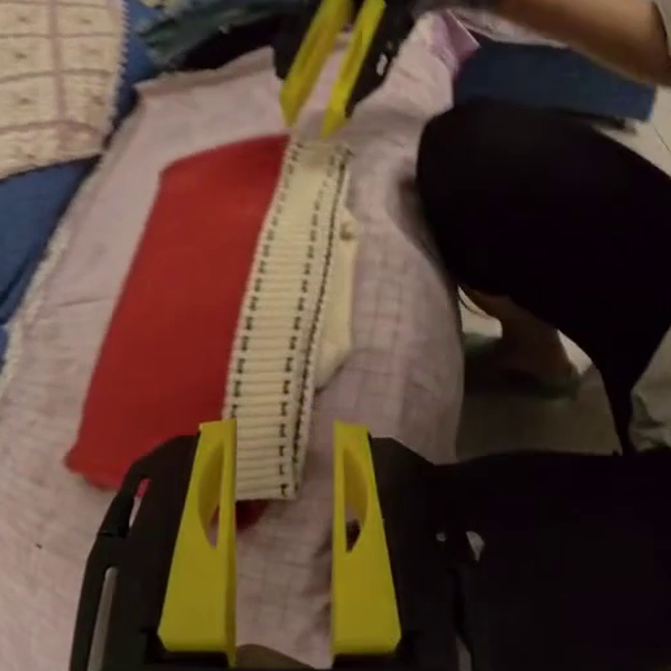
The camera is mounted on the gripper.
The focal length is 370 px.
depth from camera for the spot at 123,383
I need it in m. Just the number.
0.385
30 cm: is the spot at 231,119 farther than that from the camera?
Yes.
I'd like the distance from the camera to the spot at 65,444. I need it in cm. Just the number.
37.7
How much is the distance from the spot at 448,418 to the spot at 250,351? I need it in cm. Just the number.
21.6
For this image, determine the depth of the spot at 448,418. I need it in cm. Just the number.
37.6
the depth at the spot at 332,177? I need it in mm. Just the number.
426
